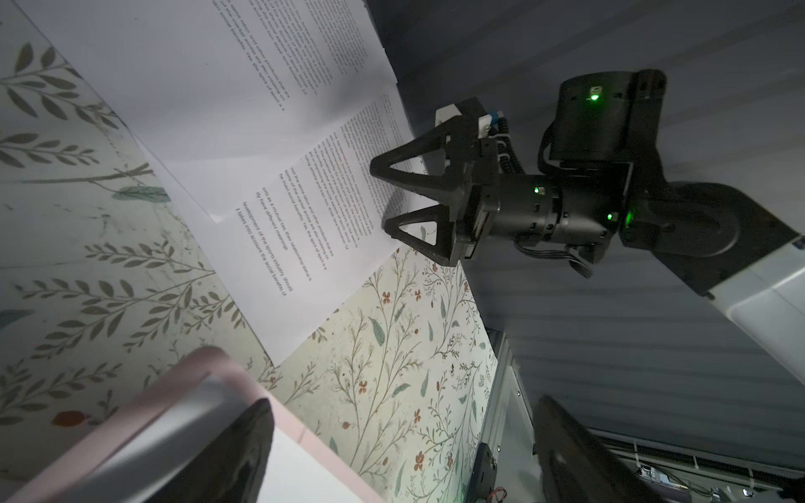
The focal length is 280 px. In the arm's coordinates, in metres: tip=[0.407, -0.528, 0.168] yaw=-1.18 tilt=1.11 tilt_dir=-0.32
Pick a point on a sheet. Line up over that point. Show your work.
Sheet: at (230, 81)
Going straight down, the gripper lands at: (219, 380)
Error right in the image ≈ -0.026 m (measured parallel to the ground, though from here the point appears right of the landing spot)
Error up in the image ≈ 0.190 m
Image right, in the arm's axes = (cos(yaw), sin(yaw)) = (cos(-1.18), sin(-1.18)) = (0.381, -0.925)
Image up, in the arm's axes = (-sin(yaw), cos(yaw)) = (0.925, 0.381)
Move = error right × image right + error up × image up = -0.026 × (0.381, -0.925) + 0.190 × (0.925, 0.381) = (0.166, 0.096) m
New position = tip + move = (0.407, -0.528) + (0.166, 0.096) = (0.573, -0.432) m
Length of the move = √(0.166² + 0.096²) = 0.192 m
Lined up already (within 0.02 m)? 0.192 ≥ 0.02, so no
